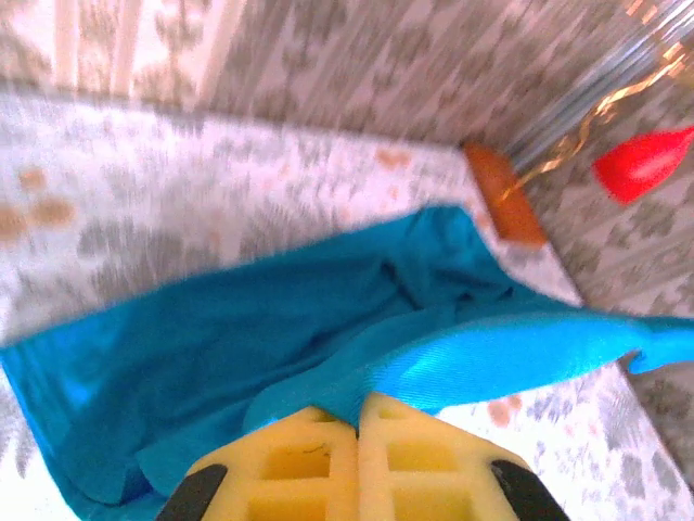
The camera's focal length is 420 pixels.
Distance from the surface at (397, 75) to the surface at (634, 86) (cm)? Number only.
36.3
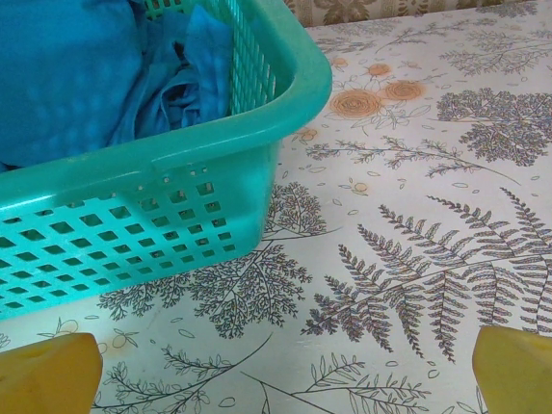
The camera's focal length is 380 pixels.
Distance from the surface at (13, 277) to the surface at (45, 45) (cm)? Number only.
16.5
